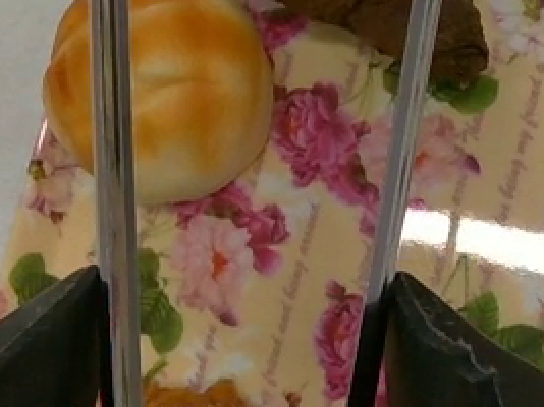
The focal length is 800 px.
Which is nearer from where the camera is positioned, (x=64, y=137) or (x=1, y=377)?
(x=1, y=377)

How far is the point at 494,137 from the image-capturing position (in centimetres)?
25.2

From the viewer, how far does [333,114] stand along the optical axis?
0.876 ft

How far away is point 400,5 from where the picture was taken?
9.17 inches

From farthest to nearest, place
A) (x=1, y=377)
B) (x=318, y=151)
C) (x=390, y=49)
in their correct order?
(x=318, y=151) > (x=390, y=49) > (x=1, y=377)

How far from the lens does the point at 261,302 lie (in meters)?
0.265

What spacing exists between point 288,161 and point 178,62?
0.055m

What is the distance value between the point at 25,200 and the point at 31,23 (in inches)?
2.96

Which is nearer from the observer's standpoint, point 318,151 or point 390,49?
point 390,49

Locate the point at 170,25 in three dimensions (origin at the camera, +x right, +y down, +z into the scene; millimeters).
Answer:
(-30, -53, 237)

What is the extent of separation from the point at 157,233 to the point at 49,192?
0.143 ft

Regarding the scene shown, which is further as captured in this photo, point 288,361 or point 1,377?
point 288,361

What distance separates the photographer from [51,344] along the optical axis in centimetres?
11.6

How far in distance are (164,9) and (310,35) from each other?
0.185 ft

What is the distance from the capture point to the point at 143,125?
23.5 cm

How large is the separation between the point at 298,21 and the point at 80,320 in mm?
170

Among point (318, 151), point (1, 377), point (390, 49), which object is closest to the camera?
point (1, 377)

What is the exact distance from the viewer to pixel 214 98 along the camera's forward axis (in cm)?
23.7

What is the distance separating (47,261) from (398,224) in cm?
12.8

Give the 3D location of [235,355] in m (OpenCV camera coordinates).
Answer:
(-0.012, 0.050, 0.265)

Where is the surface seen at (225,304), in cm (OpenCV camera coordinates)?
(-1.6, 3.4, 26.8)

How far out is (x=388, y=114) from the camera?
262 millimetres

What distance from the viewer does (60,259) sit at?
29.1 centimetres
